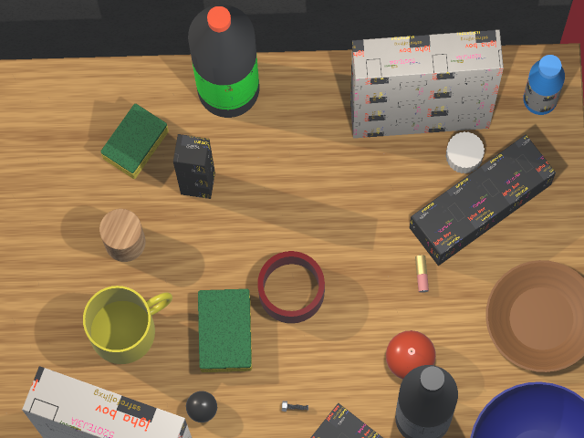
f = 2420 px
* **the surface at (536, 38) distance from the bottle at (224, 60) (metres):** 0.76
* **lens-to-box at (194, 166) distance (metres):** 3.22
* **the battery at (422, 274)–the box at (194, 166) distance (metres):** 0.36
* **distance camera to the battery at (422, 274) (metres):** 3.34
* **distance camera to the bottle at (224, 60) (metres):** 3.17
* **estimated depth of the surface at (474, 195) (metres):** 3.30
* **estimated depth of the surface at (233, 362) (metres):** 3.29
* **the surface at (173, 66) depth value (metres):** 3.43
